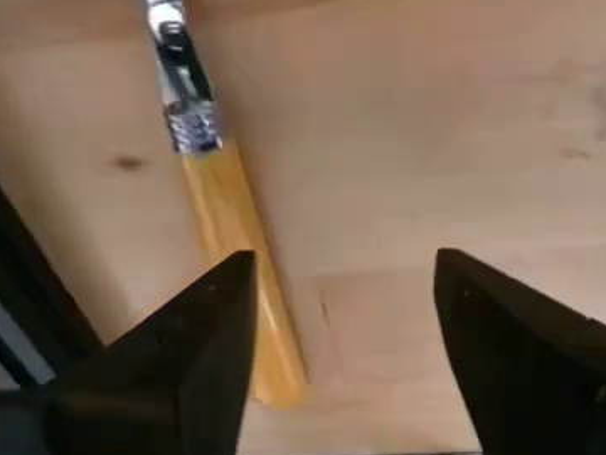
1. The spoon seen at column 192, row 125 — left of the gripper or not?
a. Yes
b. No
a
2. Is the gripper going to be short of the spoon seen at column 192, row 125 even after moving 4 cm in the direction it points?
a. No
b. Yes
a
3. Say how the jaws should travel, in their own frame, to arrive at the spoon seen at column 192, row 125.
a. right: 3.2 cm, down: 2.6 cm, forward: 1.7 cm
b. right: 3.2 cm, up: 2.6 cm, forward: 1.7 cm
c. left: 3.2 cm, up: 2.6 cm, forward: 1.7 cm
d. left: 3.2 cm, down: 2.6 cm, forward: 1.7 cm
c
